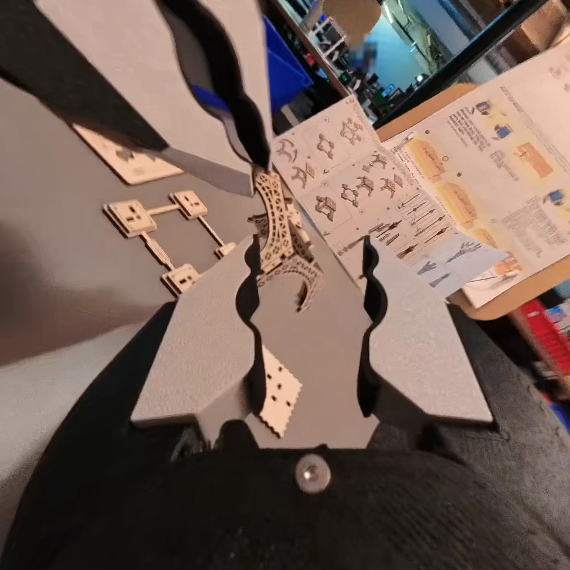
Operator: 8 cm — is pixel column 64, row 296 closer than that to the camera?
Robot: no
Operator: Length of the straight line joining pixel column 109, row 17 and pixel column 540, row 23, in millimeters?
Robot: Looks like 7160 mm.
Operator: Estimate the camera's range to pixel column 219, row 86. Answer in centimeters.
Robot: 11.6 cm, roughly.
